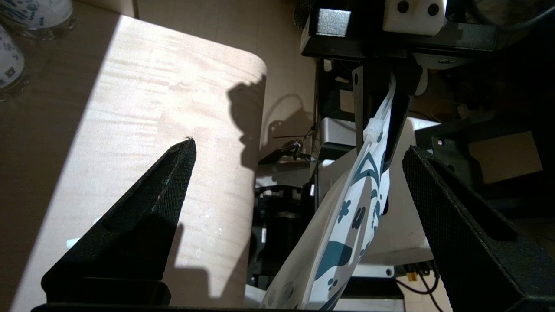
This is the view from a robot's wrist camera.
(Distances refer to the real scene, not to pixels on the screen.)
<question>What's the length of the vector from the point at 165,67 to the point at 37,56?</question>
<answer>about 131 mm</answer>
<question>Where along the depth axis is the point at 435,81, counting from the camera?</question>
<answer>about 1659 mm</answer>
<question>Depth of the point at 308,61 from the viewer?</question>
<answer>about 1410 mm</answer>
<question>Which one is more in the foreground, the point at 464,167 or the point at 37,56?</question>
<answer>the point at 464,167</answer>
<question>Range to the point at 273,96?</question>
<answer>about 1278 mm</answer>
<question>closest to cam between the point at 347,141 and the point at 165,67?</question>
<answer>the point at 165,67</answer>
